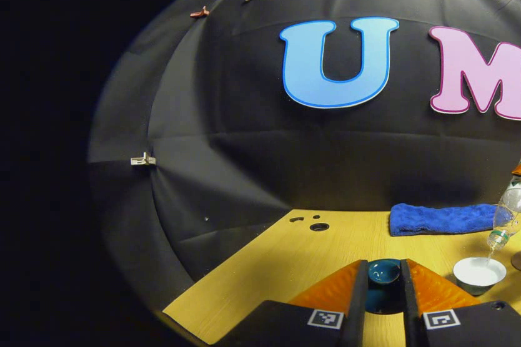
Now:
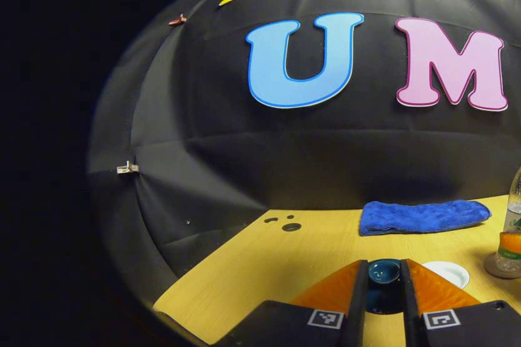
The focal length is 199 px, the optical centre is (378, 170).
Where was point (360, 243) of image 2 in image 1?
[391, 243]
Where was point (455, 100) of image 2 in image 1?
[483, 108]
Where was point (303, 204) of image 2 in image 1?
[330, 204]
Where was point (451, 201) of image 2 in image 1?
[475, 204]
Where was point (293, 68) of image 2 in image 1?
[330, 69]
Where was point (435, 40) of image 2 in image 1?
[466, 50]
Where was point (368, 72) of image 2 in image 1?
[402, 77]
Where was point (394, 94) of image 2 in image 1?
[428, 100]
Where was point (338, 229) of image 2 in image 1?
[367, 229]
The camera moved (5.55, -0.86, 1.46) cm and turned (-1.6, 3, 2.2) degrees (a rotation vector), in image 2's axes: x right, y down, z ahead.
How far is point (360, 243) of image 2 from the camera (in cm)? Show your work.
Same point in image 1: (391, 243)
Lens distortion: too large to triangulate
Depth by eye: about 41.6 cm
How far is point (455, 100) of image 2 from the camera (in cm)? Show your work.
Same point in image 1: (483, 108)
Lens distortion: too large to triangulate
Depth by eye: about 47.2 cm
